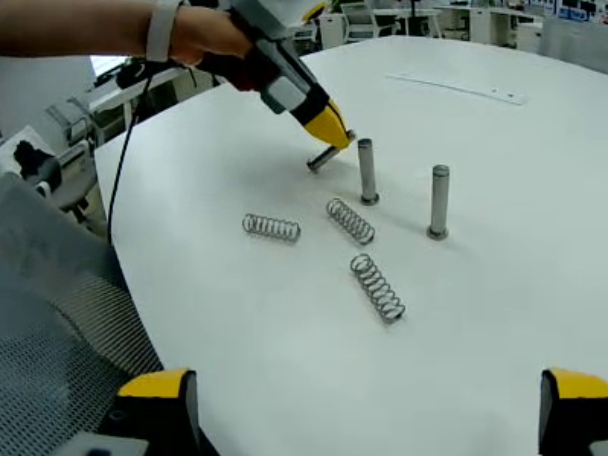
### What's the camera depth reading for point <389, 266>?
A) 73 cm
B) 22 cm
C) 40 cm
B

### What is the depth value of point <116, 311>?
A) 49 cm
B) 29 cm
B

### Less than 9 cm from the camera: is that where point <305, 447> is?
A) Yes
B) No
B

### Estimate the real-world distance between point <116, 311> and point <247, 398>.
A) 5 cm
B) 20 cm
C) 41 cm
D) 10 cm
B

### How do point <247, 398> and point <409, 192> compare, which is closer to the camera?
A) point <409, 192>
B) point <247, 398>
B

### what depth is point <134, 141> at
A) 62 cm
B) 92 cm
A

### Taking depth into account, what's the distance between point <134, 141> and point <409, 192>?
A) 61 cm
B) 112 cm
A

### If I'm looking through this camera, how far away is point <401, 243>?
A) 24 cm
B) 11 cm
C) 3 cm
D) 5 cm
A

